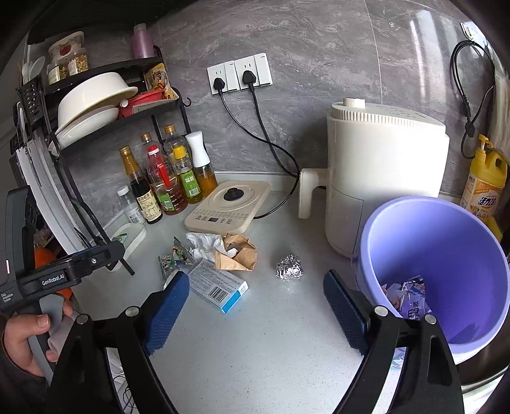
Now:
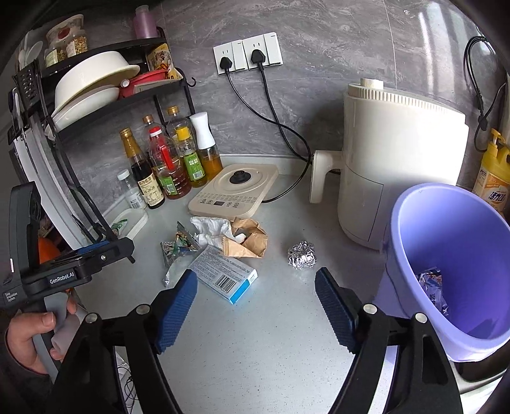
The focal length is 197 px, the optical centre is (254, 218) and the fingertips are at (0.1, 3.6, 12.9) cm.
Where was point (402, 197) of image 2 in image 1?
[377, 212]
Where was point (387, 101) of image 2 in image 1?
[364, 121]
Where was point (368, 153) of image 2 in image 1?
[348, 171]
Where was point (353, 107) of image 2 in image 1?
[334, 128]
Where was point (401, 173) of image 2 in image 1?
[381, 188]
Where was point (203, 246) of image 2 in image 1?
[198, 260]
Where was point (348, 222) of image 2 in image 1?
[334, 236]
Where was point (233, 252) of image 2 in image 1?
[224, 265]
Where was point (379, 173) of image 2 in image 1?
[359, 189]
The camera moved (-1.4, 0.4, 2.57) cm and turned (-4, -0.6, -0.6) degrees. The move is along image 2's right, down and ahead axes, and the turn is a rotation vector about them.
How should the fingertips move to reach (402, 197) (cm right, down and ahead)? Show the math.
Same point in image 1: (377, 212)
Lens distortion: too large to triangulate
Depth ≈ 15.2 cm
Right of the camera ≈ 14.6 cm
Down from the camera ≈ -2.0 cm
Offset = (right, down, depth) - fingertips = (14.6, -2.0, 15.2) - (0.1, 3.6, 12.9) = (14.5, -5.6, 2.3) cm
Between the fingers? no
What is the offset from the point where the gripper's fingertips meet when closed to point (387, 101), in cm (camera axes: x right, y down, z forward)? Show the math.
Same point in image 1: (364, 121)
Lens distortion: too large to triangulate
Depth ≈ 15.4 cm
Right of the camera ≈ 15.0 cm
Down from the camera ≈ -13.3 cm
Offset = (right, down, depth) - fingertips = (15.0, -13.3, 15.4) - (0.1, 3.6, 12.9) = (14.9, -16.9, 2.5) cm
Between the fingers? no
